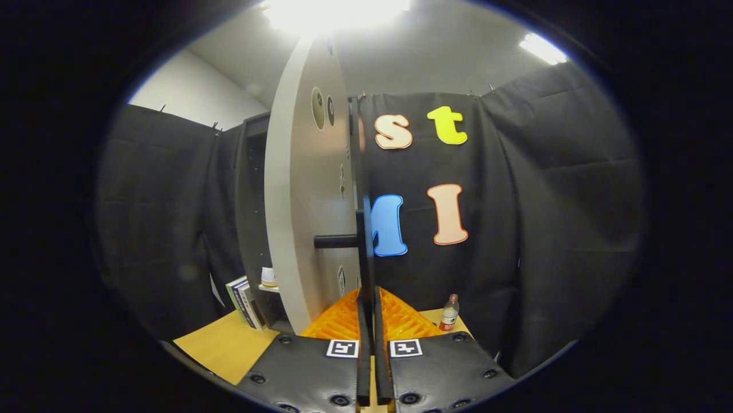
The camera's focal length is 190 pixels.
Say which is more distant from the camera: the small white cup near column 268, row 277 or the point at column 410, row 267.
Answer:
point at column 410, row 267
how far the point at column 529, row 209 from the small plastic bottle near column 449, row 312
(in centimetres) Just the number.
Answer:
61.2
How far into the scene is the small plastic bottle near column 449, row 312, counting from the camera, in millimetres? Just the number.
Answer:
522
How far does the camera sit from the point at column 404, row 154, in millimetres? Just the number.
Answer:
782
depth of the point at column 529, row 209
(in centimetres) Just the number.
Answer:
62.0
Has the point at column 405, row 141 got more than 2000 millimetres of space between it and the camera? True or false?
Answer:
False.
